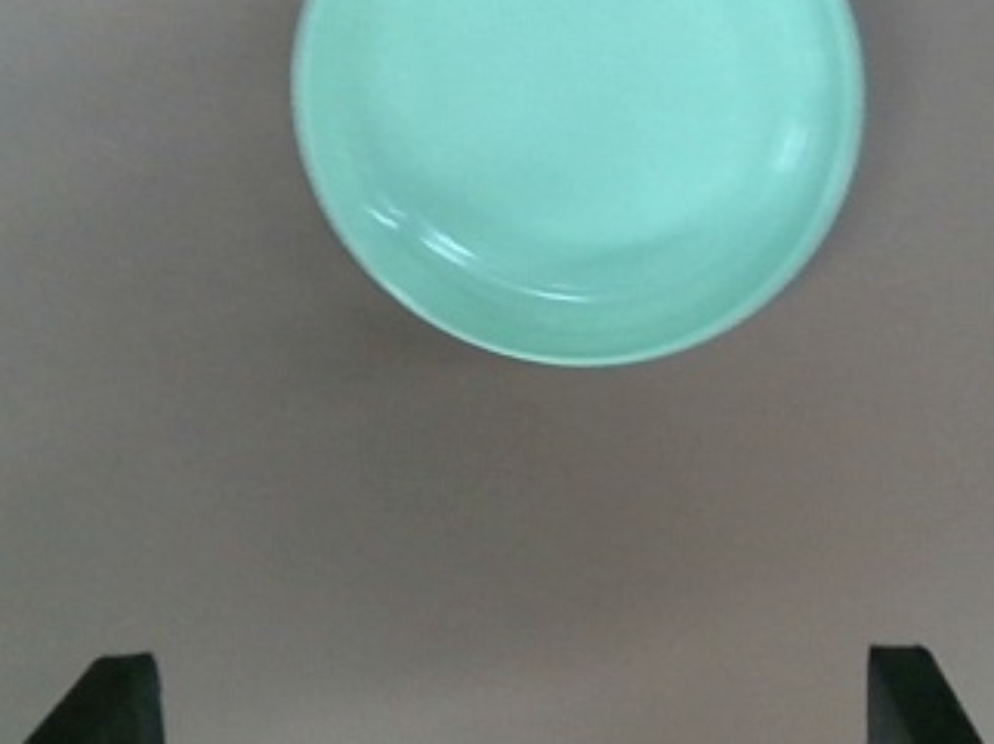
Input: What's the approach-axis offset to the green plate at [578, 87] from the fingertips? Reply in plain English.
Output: Roughly 11.4 inches ahead of the tips.
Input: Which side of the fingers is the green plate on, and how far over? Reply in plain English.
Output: My estimate is 0.3 inches to the right.
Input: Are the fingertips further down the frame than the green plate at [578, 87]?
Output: Yes.
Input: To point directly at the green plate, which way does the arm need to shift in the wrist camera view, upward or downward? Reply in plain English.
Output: It has to go up to point at the green plate.
